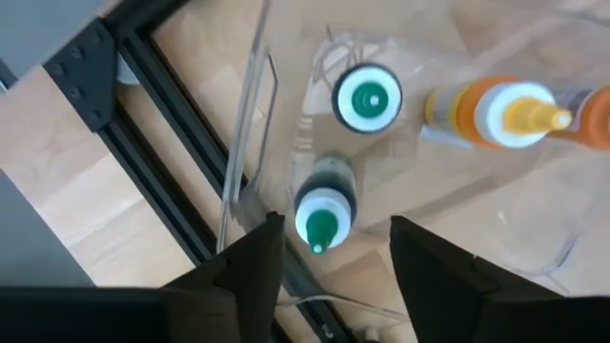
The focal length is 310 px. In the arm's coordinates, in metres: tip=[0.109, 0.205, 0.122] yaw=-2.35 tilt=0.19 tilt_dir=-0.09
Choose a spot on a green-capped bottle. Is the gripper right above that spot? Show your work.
Green-capped bottle: pixel (323, 211)
Spot straight below the gripper: (338, 204)
Error right in the picture ~ -0.006 m
Error up in the picture ~ -0.003 m
Picture right, in the arm's axes = (cos(yaw), sin(yaw)) = (cos(-2.35), sin(-2.35)) = (-0.703, -0.711)
Picture up, in the arm's axes = (-sin(yaw), cos(yaw)) = (0.711, -0.703)
Move = error right * picture right + error up * picture up = -0.006 * (-0.703, -0.711) + (-0.003) * (0.711, -0.703) = (0.002, 0.006) m
Target = tip + move = (0.109, 0.205) + (0.002, 0.006) = (0.111, 0.211) m
Distance to move = sqrt(0.002**2 + 0.006**2) = 0.006 m
Lined up (within 0.02 m)? 0.006 < 0.02, so yes
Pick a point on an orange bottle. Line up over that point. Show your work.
Orange bottle: pixel (496, 114)
Spot straight below the gripper: (338, 204)
Error right in the picture ~ 0.067 m
Error up in the picture ~ 0.039 m
Picture right, in the arm's axes = (cos(yaw), sin(yaw)) = (cos(-2.35), sin(-2.35)) = (-0.703, -0.711)
Picture up, in the arm's axes = (-sin(yaw), cos(yaw)) = (0.711, -0.703)
Move = error right * picture right + error up * picture up = 0.067 * (-0.703, -0.711) + 0.039 * (0.711, -0.703) = (-0.019, -0.075) m
Target = tip + move = (0.109, 0.205) + (-0.019, -0.075) = (0.090, 0.130) m
Distance to move = sqrt((-0.019)**2 + (-0.075)**2) = 0.077 m
Lined up before moving (within 0.02 m)? 0.077 >= 0.02, so no
